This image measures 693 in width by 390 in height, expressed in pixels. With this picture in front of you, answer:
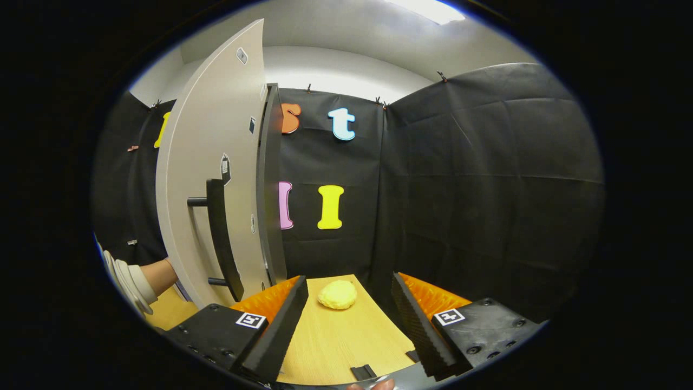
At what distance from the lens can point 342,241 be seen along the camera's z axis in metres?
0.998

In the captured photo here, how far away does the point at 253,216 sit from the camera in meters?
0.322

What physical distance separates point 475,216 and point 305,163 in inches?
32.78

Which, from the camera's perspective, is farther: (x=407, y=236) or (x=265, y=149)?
(x=407, y=236)

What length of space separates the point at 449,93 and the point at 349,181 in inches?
29.53

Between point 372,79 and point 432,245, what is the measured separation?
1.376 meters

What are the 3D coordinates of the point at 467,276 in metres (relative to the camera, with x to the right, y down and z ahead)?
(0.452, 0.331, 0.479)

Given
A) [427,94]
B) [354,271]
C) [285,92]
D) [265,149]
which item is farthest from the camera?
[354,271]

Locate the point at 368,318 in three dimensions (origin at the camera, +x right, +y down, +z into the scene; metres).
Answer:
(0.072, 0.466, 0.461)

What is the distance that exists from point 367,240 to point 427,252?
0.435m

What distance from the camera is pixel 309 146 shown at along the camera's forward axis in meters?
0.889

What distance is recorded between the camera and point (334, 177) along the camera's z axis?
37.50 inches

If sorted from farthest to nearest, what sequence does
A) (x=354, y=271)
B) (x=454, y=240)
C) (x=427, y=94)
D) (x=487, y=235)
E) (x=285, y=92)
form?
(x=354, y=271), (x=285, y=92), (x=427, y=94), (x=454, y=240), (x=487, y=235)

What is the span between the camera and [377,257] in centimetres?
103.6

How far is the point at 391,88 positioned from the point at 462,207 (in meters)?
1.225

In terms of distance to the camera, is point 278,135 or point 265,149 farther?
point 278,135

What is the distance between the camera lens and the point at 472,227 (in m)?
0.496

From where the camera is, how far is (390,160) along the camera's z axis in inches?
37.79

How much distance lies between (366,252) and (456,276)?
0.616 meters

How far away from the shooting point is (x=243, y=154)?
0.255 m

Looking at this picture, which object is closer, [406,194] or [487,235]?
[487,235]

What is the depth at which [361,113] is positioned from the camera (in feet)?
3.228

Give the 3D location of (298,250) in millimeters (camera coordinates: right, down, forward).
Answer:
(-274, 329, 912)
